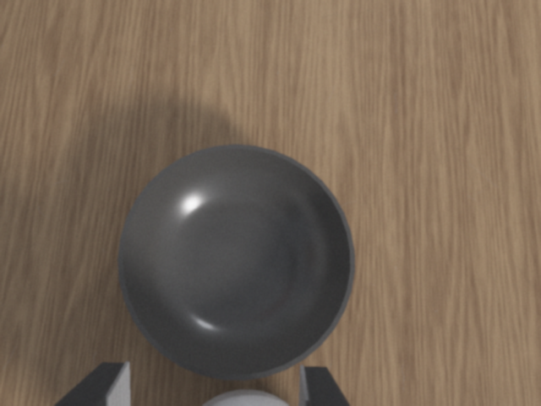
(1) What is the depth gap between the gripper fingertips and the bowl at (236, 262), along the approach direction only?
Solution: ~21.6 cm
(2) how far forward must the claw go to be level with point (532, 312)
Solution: ~22.7 cm
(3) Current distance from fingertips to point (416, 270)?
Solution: ~26.2 cm
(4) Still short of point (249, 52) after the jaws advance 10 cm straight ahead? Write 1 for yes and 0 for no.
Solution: 1
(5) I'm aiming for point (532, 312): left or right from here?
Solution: right
